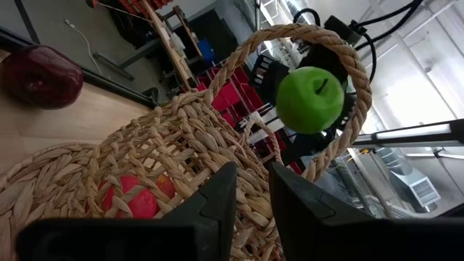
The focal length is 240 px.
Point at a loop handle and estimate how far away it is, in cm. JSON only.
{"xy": [358, 77], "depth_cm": 17.0}
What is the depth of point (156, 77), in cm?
325.5
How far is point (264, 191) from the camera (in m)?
0.171
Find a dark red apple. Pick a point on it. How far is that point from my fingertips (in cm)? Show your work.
Where the fingertips would meet: pixel (255, 173), depth ≈ 11.0 cm
Dark red apple: pixel (40, 67), depth ≈ 27.3 cm
Ahead = object depth − fingertip depth = 27.3 − 11.0 = 16.3 cm
Right of the fingertips ≈ -23.8 cm
Down from the fingertips ≈ -9.6 cm
Straight-line distance = √(ahead² + right² + down²) = √(16.3² + (-23.8)² + (-9.6)²) = 30.4 cm
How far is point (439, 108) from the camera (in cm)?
203.7
